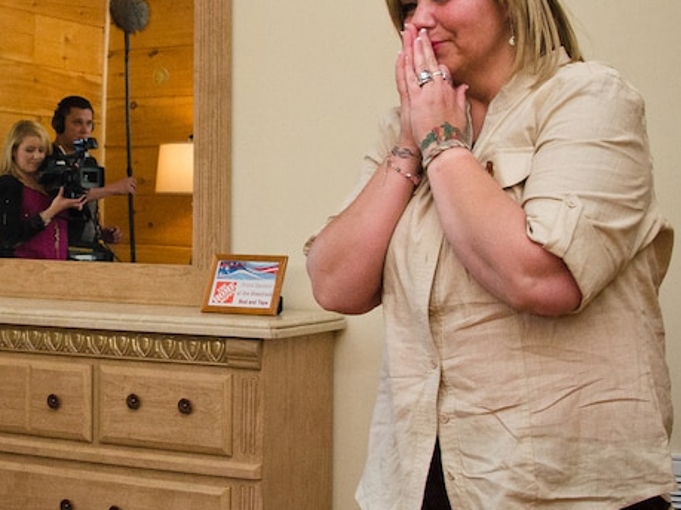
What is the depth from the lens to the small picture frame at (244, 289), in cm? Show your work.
Opposite edges: (208, 285), (283, 285)
Real size across the view ≈ 17.1 cm
Size in pixels = 283 - 208 = 75 px
Focal length ≈ 1250 px
Depth = focal length · real size / size in pixels = 1250 · 17.1 / 75 = 285.0 cm
